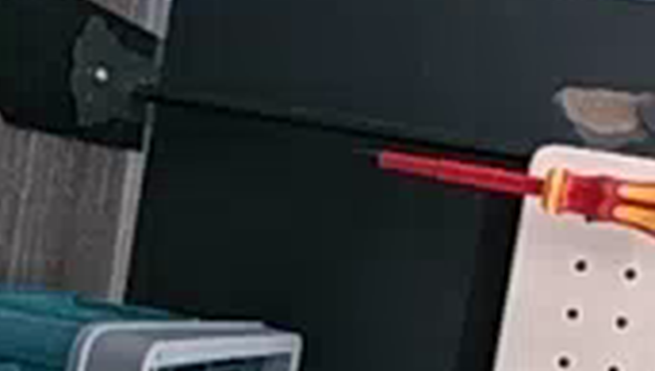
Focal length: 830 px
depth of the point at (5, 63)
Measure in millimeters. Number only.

454

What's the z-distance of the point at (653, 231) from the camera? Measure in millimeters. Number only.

385

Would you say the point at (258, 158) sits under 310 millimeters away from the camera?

No

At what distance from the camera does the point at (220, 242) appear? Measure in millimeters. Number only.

571

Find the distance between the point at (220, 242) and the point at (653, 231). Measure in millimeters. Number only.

294

